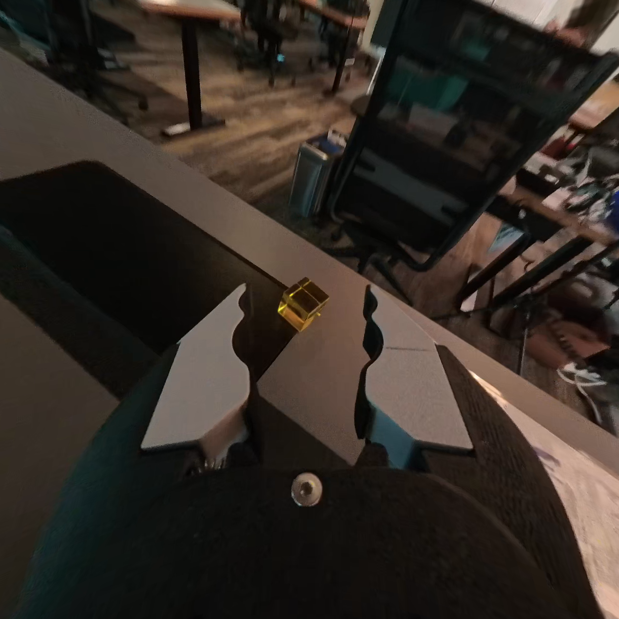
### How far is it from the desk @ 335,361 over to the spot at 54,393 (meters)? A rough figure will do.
0.16

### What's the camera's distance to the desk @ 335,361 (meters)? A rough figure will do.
0.19

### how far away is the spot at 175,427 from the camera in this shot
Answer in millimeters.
65

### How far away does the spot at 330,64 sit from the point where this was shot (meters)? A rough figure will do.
3.94

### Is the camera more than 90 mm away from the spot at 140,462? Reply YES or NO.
NO.

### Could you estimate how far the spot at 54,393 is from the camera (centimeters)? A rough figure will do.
13

